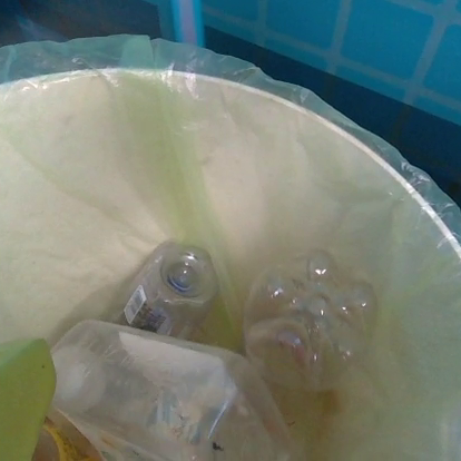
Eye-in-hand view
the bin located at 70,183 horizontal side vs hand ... Left
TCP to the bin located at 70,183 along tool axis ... 13.5 cm
